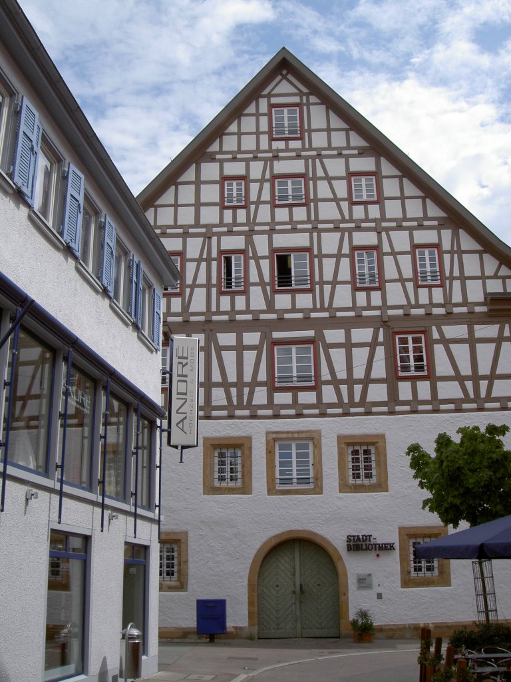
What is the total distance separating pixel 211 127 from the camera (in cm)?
2384

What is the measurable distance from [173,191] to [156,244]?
9395 mm

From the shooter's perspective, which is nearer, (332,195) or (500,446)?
(500,446)

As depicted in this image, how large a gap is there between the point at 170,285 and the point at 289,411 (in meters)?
6.31

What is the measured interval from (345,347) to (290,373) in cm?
167

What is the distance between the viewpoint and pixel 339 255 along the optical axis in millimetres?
23000

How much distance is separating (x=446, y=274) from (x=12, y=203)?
15975 mm

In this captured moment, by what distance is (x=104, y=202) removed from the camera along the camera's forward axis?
1277cm

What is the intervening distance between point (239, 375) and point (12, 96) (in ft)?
43.5

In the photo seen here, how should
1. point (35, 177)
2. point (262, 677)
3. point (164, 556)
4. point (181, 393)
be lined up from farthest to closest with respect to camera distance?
point (164, 556) → point (181, 393) → point (262, 677) → point (35, 177)

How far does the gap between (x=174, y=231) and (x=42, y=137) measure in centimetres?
1303

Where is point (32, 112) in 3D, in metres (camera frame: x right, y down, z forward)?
(-2.69, -2.76, 9.81)

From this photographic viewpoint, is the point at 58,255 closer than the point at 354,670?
Yes

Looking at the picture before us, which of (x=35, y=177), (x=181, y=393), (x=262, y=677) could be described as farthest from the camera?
(x=181, y=393)

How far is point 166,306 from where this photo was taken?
74.3ft

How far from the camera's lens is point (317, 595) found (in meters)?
21.0

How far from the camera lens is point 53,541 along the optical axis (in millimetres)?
9820

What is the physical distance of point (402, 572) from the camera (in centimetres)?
2050

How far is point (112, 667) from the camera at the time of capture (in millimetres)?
11648

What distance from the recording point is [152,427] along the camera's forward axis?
15.0 metres

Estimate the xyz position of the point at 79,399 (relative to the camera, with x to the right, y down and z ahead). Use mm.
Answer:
(-2421, 801, 11164)

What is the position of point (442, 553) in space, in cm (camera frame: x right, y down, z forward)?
(237, 269, 1027)

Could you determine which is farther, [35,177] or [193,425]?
[193,425]
